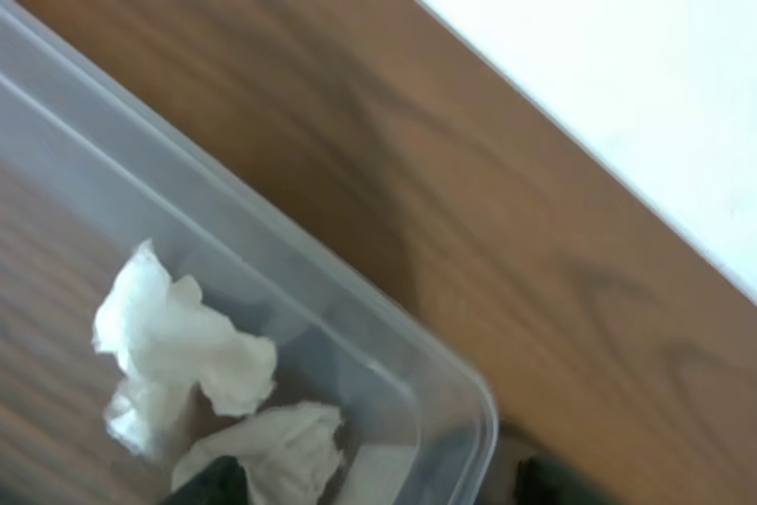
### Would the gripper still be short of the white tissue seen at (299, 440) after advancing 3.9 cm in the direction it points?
Yes.

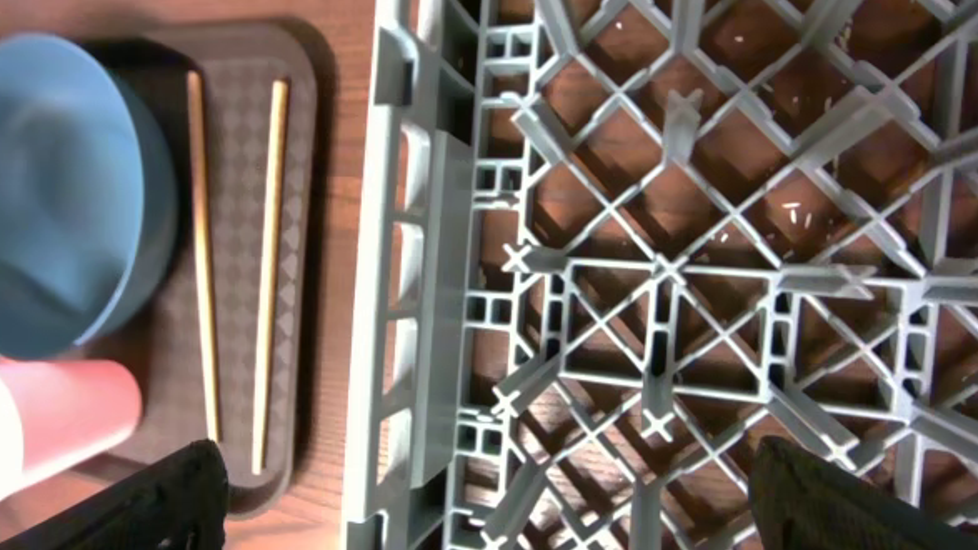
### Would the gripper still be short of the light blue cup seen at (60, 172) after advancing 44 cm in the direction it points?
No.

